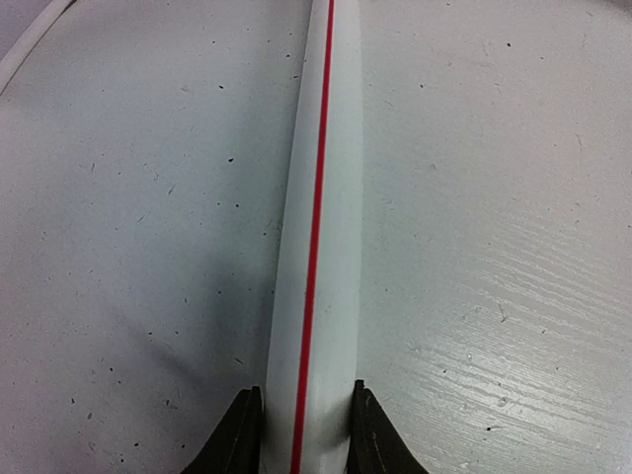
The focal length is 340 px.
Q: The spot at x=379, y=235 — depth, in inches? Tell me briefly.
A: It's 4.6 inches away.
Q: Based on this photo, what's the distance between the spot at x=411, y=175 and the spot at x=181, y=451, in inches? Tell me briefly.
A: Roughly 5.3 inches in a straight line.
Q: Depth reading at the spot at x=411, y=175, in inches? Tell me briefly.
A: The camera is 4.9 inches from the spot at x=411, y=175.
